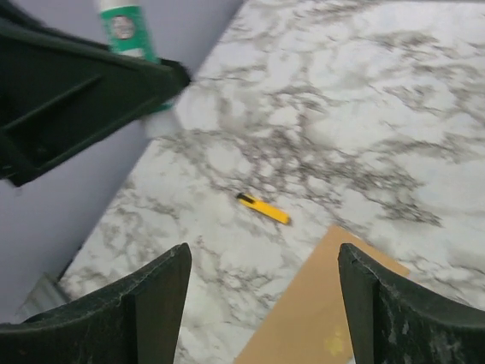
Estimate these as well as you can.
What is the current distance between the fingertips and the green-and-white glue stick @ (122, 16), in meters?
0.124
